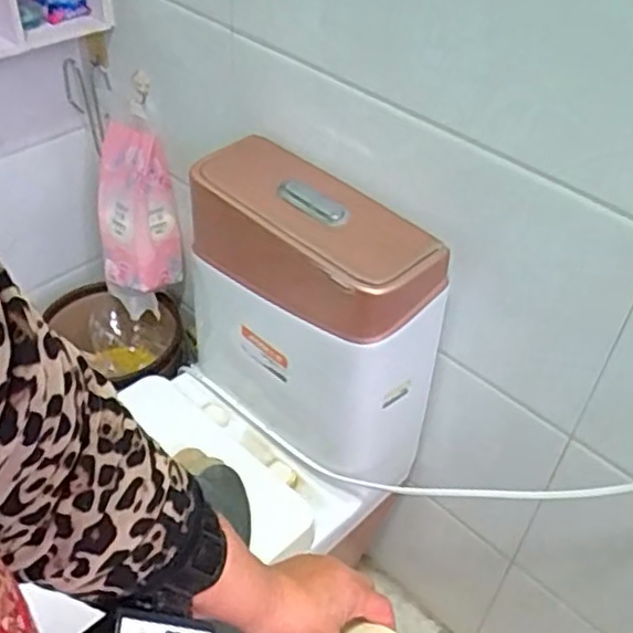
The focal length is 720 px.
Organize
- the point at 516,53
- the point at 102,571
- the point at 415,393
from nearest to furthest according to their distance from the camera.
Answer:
1. the point at 102,571
2. the point at 516,53
3. the point at 415,393

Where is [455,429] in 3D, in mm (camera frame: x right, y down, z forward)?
(195, 158, 1016)

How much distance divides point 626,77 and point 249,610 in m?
0.536

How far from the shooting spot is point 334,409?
99.4 cm

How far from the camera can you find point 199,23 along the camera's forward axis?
100.6cm

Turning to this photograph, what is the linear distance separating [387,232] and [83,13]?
2.173 ft

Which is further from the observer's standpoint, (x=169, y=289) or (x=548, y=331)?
(x=169, y=289)

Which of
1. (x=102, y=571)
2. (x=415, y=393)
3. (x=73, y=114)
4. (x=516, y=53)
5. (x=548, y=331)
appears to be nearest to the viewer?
(x=102, y=571)

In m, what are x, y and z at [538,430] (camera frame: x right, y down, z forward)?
(0.279, 0.143, 0.909)

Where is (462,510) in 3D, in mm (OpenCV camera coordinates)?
(225, 300, 1120)

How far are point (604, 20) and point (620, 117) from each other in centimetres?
8.6

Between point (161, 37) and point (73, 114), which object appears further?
point (73, 114)

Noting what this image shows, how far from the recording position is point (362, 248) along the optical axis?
0.832 meters

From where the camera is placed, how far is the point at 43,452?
304mm

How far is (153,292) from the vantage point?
4.455 ft

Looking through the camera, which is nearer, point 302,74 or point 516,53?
point 516,53

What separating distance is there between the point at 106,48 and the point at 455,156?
68.4 cm

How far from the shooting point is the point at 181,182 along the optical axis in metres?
1.245

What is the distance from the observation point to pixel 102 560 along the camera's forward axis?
0.368m

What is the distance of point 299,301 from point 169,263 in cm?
56.3

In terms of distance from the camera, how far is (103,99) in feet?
4.105

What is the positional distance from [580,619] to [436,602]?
272 millimetres

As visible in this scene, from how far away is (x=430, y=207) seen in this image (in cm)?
87.0
